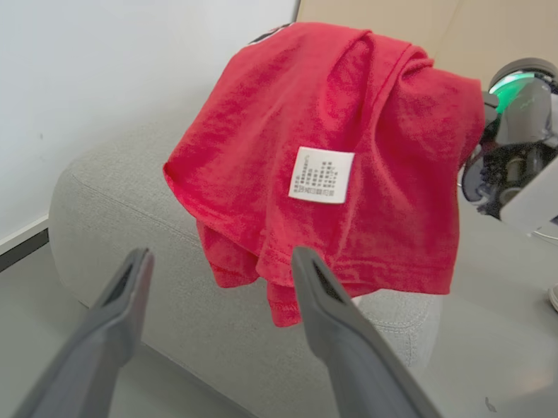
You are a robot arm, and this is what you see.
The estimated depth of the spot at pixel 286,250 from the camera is 20 cm.
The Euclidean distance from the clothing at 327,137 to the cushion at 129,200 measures 32 cm.
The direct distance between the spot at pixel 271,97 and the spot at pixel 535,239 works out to 134 cm.
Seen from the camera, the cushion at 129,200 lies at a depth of 43 cm.
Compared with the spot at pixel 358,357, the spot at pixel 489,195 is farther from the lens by 16 cm.
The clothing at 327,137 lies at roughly 19 cm from the camera.
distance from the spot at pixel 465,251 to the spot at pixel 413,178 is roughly 105 cm
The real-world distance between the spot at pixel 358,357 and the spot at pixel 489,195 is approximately 20 cm.
